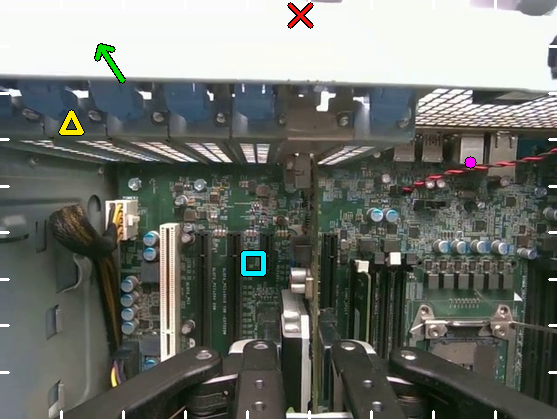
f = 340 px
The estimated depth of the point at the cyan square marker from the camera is 23 centimetres.
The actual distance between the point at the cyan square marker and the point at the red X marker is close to 17 centimetres.
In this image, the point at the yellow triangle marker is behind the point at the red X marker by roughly 4 centimetres.
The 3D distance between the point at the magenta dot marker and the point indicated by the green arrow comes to 20 centimetres.
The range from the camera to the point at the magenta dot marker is 20 centimetres.
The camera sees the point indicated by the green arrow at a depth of 7 centimetres.
